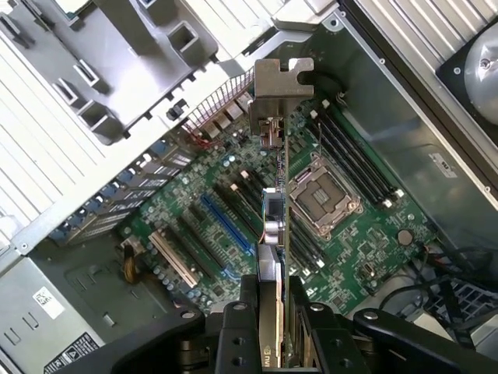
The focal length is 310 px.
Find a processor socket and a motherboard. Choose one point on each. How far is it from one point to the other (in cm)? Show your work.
Processor socket: at (324, 198), depth ≈ 39.9 cm
Motherboard: at (355, 234), depth ≈ 40.2 cm
Difference across the image ≈ 6.3 cm
Depth difference = 40.2 − 39.9 = 0.3 cm
Distance = √(difference across the image² + depth difference²) = √(6.3² + 0.3²) = 6.3 cm
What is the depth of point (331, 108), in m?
0.398
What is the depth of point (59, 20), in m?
0.404
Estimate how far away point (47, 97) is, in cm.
41.4
